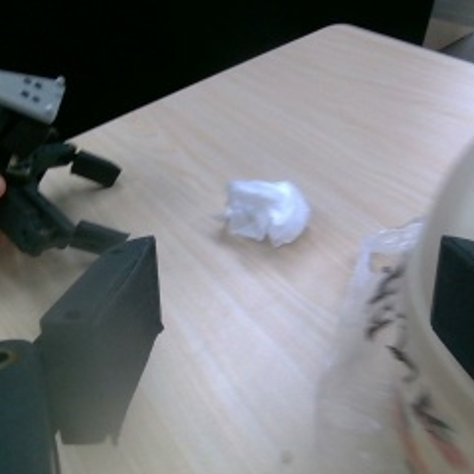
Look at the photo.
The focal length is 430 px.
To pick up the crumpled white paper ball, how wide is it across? 1.7 in
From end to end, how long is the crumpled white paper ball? 2.4 in
